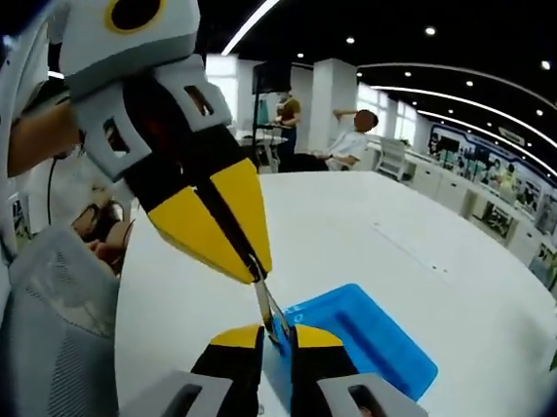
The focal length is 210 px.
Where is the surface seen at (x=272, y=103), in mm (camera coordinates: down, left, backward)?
(-939, 49, -1669)

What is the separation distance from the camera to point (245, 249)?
87 mm

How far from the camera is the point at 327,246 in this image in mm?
405

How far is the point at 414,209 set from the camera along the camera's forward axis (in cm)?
62.7

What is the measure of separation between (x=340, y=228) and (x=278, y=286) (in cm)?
24.1

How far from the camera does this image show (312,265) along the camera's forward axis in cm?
34.8

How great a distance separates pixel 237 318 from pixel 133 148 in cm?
24.2

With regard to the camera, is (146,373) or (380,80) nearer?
(146,373)

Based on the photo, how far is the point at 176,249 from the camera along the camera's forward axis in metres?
0.357

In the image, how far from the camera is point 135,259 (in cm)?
31.3

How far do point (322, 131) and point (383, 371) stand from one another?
3.550 meters

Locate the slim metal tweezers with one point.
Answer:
(265, 304)

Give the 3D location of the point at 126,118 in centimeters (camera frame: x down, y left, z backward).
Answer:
(-4.2, 6.7, -6.7)

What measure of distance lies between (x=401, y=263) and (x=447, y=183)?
85.49 inches

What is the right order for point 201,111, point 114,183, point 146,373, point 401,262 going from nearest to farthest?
point 114,183
point 201,111
point 146,373
point 401,262

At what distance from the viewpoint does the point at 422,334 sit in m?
0.206

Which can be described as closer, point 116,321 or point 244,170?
point 244,170

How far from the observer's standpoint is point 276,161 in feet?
7.076
